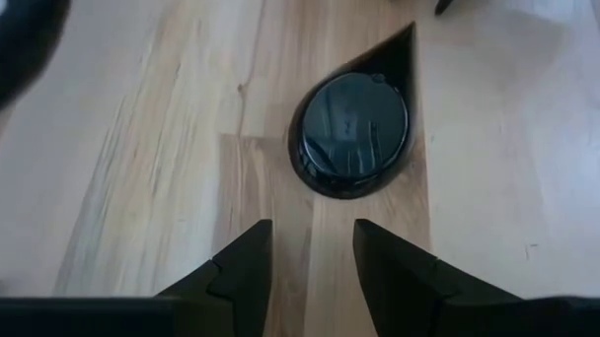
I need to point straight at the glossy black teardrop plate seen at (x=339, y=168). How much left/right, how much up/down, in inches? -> 0.4 right, 0.7 up
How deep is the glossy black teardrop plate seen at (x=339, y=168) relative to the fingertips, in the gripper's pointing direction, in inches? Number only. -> 0.8
